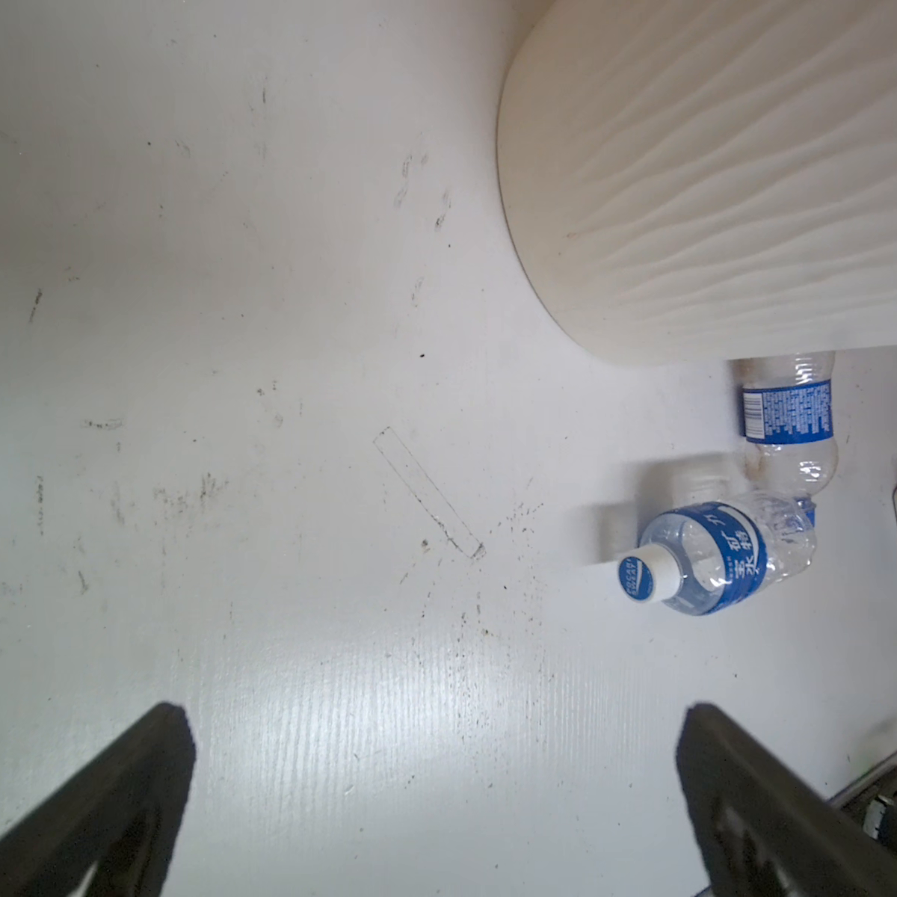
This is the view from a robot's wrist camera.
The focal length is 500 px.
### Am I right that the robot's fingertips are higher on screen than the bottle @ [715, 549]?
No.

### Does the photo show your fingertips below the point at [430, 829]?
No.

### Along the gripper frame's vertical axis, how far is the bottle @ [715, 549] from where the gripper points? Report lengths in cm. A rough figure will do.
Go 10 cm down.

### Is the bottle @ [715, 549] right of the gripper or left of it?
I'm going with right.

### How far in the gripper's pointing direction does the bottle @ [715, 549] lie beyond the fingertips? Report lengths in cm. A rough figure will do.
I'd say 18 cm.

